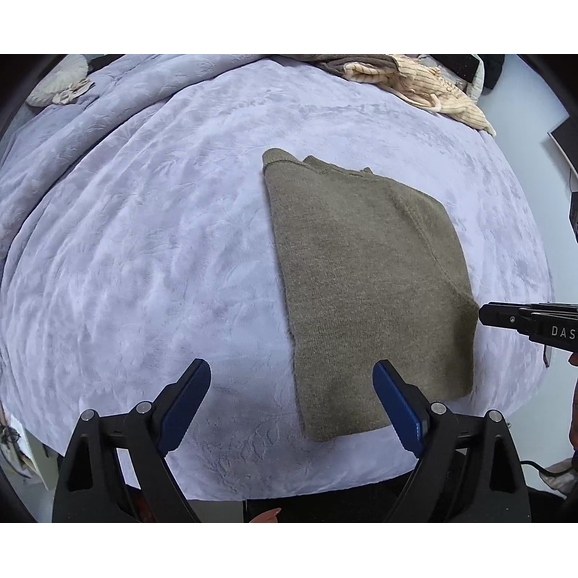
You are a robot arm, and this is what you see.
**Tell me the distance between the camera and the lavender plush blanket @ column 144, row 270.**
19.6 cm

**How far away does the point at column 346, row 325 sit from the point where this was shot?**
16.6 cm

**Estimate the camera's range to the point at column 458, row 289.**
19.0 cm

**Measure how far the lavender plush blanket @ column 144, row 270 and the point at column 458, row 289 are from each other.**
33.4 cm

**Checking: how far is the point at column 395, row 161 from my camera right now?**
27.6 cm

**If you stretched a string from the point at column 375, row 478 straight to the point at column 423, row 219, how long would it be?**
30.6 cm

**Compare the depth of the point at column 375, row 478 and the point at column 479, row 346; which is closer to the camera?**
the point at column 375, row 478

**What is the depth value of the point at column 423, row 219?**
21.1 cm

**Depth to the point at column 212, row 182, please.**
22.8 cm

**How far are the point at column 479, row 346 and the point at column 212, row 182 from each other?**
40.1 cm

